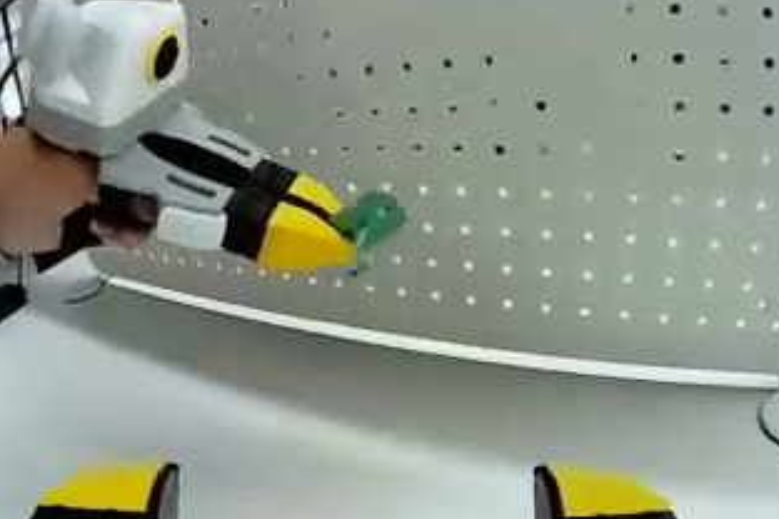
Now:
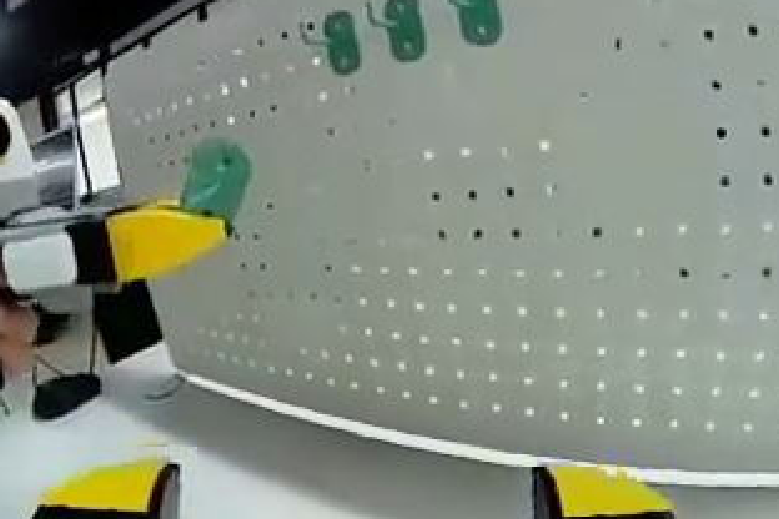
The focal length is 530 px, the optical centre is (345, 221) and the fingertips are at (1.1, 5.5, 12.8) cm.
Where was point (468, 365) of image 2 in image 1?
[398, 250]
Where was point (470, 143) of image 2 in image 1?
[389, 19]
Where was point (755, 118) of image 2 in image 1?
[678, 2]
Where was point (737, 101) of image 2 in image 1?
out of view
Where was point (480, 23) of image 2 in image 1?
out of view
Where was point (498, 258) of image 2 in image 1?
[424, 135]
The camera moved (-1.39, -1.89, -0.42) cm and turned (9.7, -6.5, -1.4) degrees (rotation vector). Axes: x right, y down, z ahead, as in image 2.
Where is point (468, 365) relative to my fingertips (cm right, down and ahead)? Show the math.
In image 1: (398, 250)
Lens distortion: too large to triangulate
Depth by eye ≈ 35.9 cm
Right of the camera ≈ 8.7 cm
Down from the camera ≈ 10.2 cm
Offset = (right, down, depth) - fingertips = (8.7, 10.2, 35.9) - (1.1, 5.5, 12.8) = (7.6, 4.7, 23.1) cm
Between the fingers? no
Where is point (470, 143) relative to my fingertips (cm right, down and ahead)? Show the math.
In image 1: (389, 19)
Lens distortion: too large to triangulate
Depth by eye ≈ 31.7 cm
Right of the camera ≈ 7.7 cm
Down from the camera ≈ -4.8 cm
Offset = (right, down, depth) - fingertips = (7.7, -4.8, 31.7) - (1.1, 5.5, 12.8) = (6.6, -10.3, 18.9) cm
Between the fingers? no
